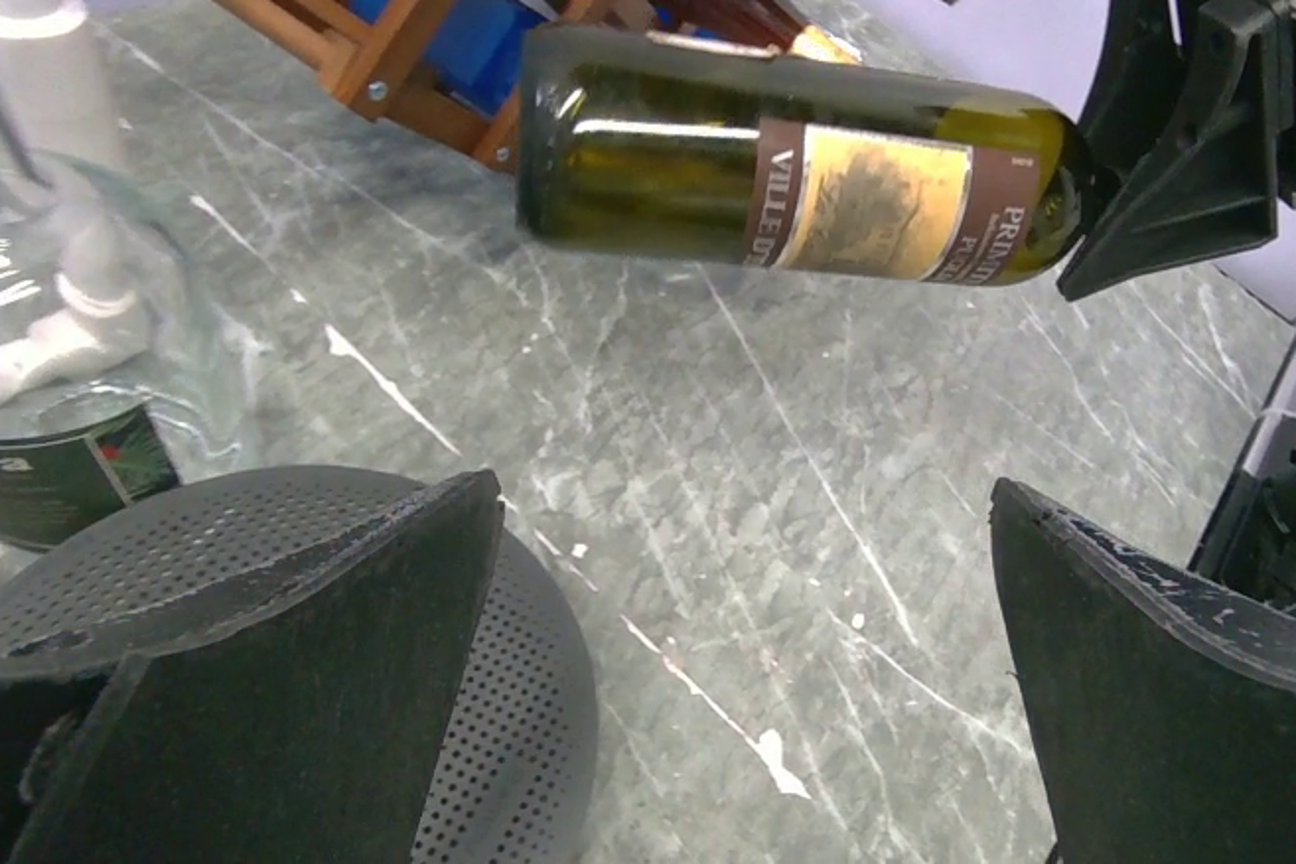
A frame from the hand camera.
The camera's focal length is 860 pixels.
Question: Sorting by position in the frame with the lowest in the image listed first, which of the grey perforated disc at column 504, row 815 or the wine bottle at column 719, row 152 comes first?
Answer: the grey perforated disc

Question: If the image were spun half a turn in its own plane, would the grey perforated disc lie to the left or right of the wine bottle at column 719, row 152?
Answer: right

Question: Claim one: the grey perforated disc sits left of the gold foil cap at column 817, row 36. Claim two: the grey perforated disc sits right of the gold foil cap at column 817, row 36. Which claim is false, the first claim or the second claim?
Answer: the second claim

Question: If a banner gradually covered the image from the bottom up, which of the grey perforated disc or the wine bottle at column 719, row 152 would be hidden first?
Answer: the grey perforated disc

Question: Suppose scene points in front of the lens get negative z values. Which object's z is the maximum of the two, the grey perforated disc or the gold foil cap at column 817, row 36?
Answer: the grey perforated disc

